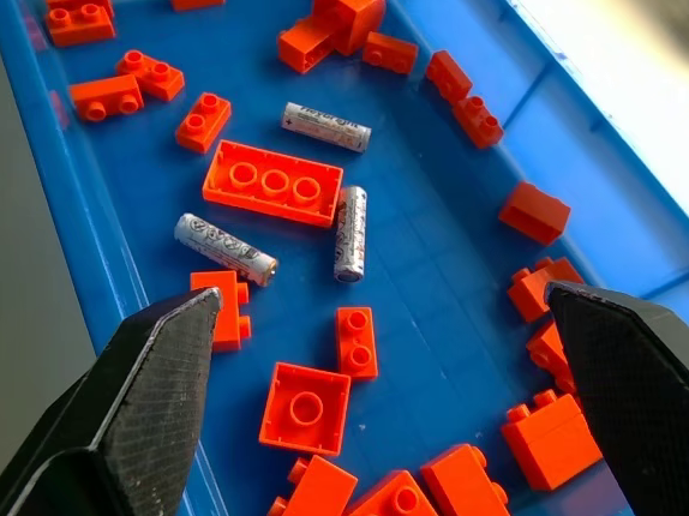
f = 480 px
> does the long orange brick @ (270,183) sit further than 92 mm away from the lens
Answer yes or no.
yes
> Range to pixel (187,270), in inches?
8 in
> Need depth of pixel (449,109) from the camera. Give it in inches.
10 in
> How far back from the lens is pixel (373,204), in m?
0.23 m
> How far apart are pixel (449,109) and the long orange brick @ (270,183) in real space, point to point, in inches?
5 in
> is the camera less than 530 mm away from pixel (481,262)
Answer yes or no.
yes
